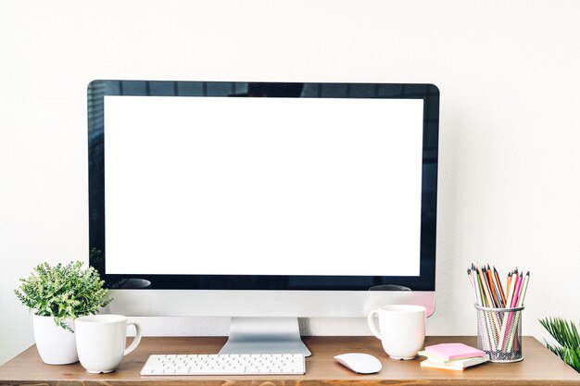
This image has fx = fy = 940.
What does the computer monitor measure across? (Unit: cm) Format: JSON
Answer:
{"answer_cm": 64}
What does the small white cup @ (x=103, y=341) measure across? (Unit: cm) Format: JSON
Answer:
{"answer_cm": 11}
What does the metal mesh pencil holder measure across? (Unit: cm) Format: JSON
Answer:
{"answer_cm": 8}
